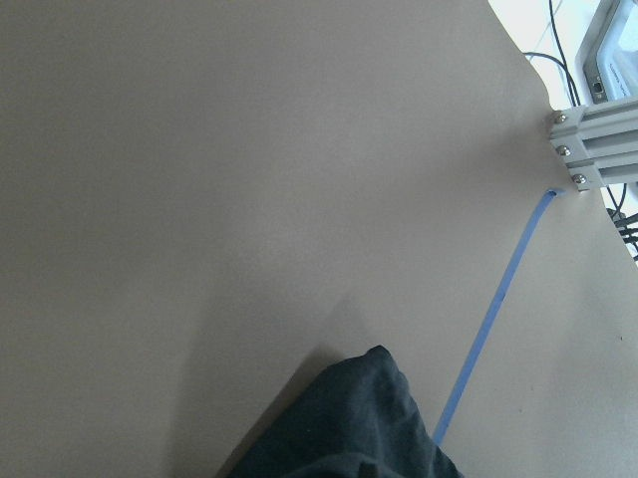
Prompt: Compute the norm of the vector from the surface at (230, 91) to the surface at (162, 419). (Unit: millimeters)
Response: 152 millimeters

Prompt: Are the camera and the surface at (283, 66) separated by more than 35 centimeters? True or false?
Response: False

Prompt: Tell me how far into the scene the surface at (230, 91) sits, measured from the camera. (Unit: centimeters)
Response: 22.2 centimeters

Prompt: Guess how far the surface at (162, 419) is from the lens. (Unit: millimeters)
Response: 198 millimeters

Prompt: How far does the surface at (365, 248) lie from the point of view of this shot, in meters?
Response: 0.267 meters

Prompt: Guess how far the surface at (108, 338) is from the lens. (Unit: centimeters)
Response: 18.7 centimeters

